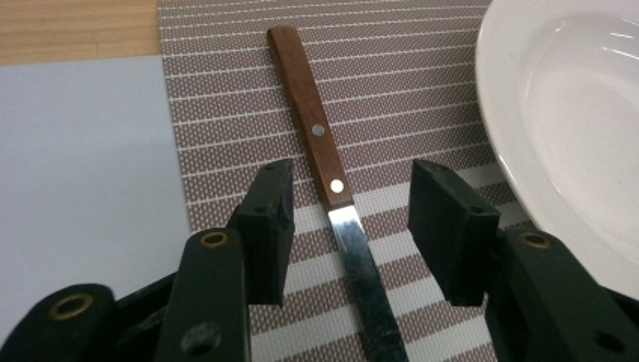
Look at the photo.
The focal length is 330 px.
[request] What distance is the knife at [332, 193] from the camera at?
[reply] 5.7 in.
[request] Which is the more faraway one, the white deep plate at [571, 128] or the surface at [168, 151]?
[reply] The white deep plate at [571, 128].
[request] For the log: distance between the knife at [332, 193] and the striped placemat at [407, 91]?
[reply] 3.2 in.
[request] Check the photo: how much farther is the surface at [415, 67] than the surface at [65, 168]?
[reply] 2.1 in.
[request] Taking depth into account, what's the distance between the white deep plate at [571, 128] and the surface at [65, 168]?
[reply] 10.1 in.
